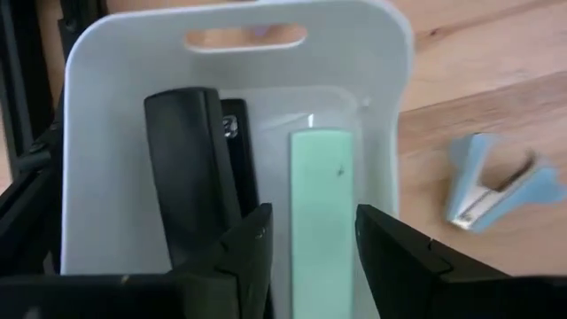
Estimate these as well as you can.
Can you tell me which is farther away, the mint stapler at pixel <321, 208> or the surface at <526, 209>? surface at <526, 209>
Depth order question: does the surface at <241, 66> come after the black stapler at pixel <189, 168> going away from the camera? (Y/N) Y
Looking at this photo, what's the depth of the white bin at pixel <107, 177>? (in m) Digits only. 0.134
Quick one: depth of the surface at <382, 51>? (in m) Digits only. 0.133
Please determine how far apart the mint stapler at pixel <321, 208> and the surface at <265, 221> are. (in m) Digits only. 0.051
